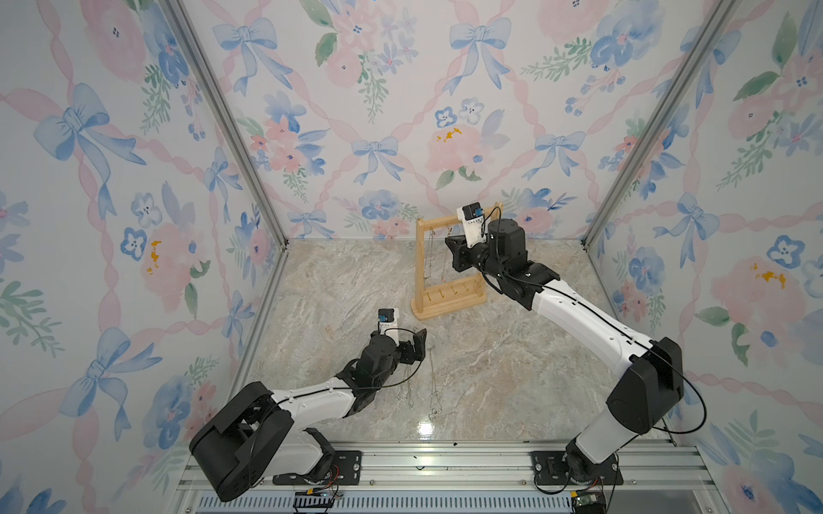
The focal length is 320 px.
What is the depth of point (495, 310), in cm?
104.2
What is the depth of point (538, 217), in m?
1.194
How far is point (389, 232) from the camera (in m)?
1.240
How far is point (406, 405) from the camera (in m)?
0.854
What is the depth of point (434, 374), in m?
0.907
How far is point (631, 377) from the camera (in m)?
0.441
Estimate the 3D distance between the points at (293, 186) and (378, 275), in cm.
41.6
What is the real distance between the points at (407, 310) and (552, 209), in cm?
64.2
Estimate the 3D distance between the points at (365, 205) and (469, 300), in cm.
49.6
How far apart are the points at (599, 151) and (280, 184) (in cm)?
103.1
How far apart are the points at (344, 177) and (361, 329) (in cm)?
50.0
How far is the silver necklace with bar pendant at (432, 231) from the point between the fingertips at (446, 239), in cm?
4.6
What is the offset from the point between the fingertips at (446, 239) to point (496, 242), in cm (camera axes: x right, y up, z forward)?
7.8, -2.5, -18.9
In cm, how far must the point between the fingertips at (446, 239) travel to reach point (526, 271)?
24.8
